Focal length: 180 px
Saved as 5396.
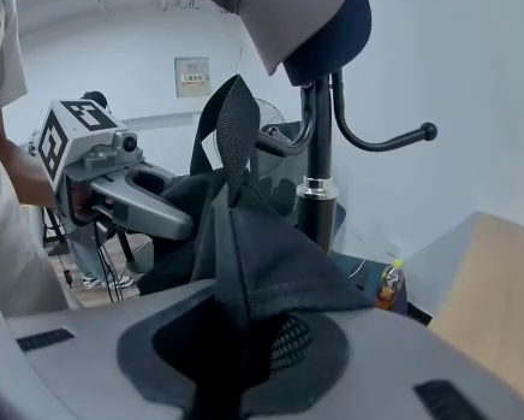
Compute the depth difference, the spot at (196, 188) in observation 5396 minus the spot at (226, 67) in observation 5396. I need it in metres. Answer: about -1.93 m
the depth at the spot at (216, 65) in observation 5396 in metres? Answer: about 2.01 m
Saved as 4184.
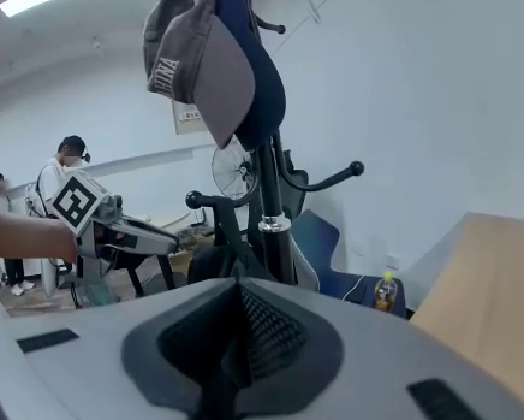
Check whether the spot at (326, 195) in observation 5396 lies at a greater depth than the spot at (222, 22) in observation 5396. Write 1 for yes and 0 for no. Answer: 0
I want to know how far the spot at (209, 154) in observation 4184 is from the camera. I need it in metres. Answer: about 2.50 m
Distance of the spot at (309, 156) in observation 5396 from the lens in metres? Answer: about 0.21 m
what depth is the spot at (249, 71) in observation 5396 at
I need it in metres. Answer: about 1.96 m
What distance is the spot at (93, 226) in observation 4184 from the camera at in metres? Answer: about 0.19 m
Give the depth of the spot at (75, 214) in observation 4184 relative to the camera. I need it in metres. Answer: about 0.17 m
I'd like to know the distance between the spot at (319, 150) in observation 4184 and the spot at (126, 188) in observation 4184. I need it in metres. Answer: about 2.40 m
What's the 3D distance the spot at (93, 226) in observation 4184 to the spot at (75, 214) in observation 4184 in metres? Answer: about 0.03 m
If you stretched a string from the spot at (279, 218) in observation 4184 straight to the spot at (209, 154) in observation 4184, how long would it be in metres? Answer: about 2.48 m
